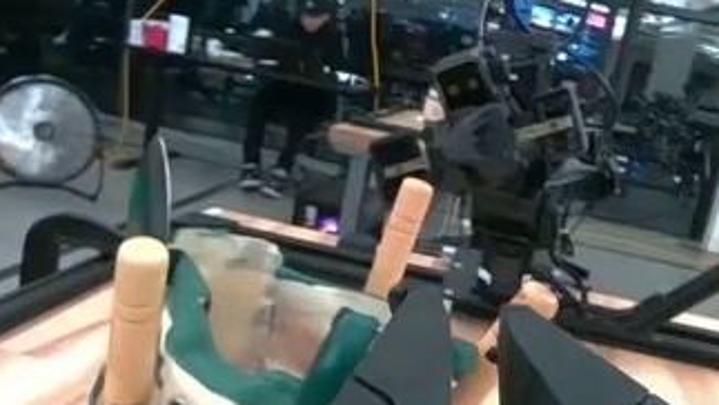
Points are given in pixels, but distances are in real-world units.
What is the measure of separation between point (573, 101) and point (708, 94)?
4443 millimetres

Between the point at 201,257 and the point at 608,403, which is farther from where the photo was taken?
the point at 201,257

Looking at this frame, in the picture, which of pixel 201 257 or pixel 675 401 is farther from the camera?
pixel 675 401

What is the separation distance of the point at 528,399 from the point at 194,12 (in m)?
5.037

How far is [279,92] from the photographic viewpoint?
4.512 metres

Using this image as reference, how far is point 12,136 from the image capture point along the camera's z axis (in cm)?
371.5

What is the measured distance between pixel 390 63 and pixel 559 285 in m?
3.973

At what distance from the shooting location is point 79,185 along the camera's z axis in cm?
399.9

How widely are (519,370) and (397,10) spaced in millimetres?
4747

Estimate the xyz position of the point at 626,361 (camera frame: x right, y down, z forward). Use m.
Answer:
(0.267, 0.158, 0.692)

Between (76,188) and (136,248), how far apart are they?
13.103 ft

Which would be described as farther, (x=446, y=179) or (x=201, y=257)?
(x=446, y=179)

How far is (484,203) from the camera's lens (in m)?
0.740

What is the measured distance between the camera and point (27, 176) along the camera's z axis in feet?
12.311

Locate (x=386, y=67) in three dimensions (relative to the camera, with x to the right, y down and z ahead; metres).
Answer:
(0.183, -0.858, 4.623)

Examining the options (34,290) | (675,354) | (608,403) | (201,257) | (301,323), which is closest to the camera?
(608,403)

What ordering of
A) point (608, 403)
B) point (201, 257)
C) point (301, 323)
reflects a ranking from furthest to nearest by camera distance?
1. point (201, 257)
2. point (301, 323)
3. point (608, 403)

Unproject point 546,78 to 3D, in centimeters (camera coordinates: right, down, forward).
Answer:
(17.8, -11.7, 66.9)

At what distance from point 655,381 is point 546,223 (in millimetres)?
188

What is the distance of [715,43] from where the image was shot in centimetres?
449.7

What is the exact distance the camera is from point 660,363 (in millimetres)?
700

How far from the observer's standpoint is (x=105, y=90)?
4.947 meters

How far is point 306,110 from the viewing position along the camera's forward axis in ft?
14.786
